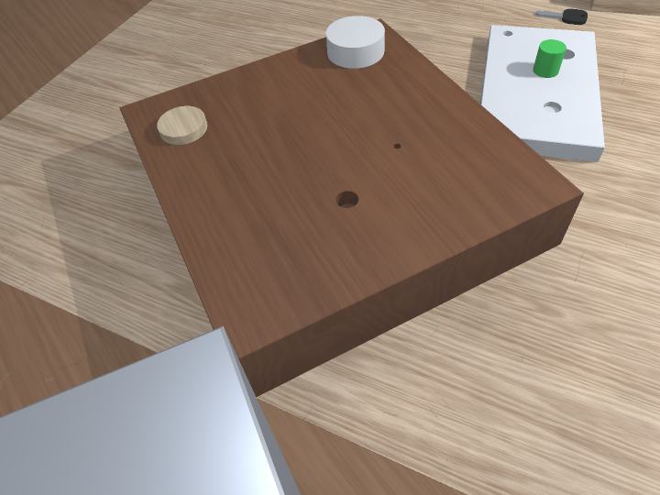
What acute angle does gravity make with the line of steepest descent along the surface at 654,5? About 0°.
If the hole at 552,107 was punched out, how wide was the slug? About 12 mm.
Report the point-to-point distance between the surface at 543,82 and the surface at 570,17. About 113 mm.
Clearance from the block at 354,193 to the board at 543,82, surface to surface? About 8 mm.
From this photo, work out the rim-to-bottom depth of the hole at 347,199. About 10 mm.
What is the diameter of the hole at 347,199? About 12 mm.
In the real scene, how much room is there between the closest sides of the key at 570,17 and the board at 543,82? About 32 mm.
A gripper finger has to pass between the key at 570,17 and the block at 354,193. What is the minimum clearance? About 155 mm.
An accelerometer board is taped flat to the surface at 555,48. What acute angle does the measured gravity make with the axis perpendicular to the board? About 0°.
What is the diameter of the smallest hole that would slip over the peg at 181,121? About 29 mm.
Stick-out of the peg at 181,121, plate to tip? About 6 mm.
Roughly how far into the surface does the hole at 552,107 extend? About 4 mm.
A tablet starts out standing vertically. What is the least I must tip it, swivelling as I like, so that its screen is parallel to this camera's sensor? About 52°.
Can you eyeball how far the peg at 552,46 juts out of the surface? About 20 mm.
